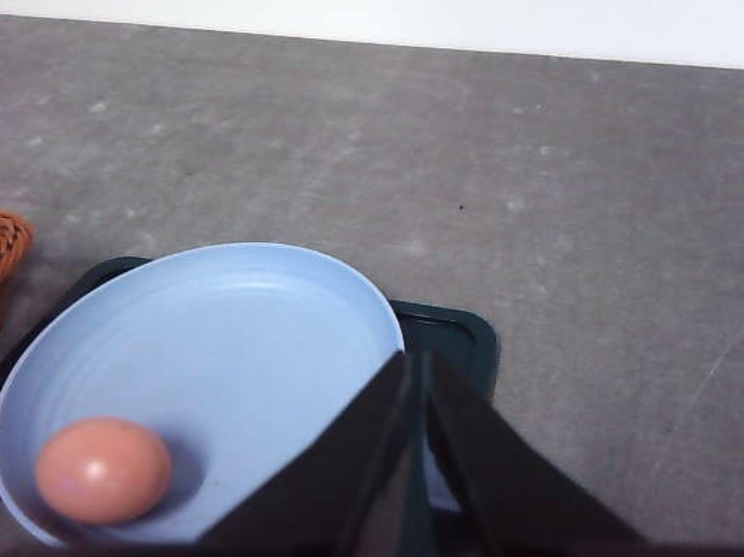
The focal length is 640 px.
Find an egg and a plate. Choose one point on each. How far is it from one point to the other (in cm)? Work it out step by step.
Egg: at (105, 468), depth ≈ 26.8 cm
Plate: at (234, 347), depth ≈ 36.7 cm
Difference in the image plane ≈ 3.9 cm
Depth difference = 36.7 - 26.8 = 9.9 cm
Straight-line distance = sqrt(difference in the image plane^2 + depth difference^2) = sqrt(3.9^2 + 9.9^2) = 10.6 cm
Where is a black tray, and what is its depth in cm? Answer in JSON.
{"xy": [461, 336], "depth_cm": 37.8}
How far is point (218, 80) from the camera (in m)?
0.669
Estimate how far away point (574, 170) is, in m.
0.524
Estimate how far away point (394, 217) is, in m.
0.478
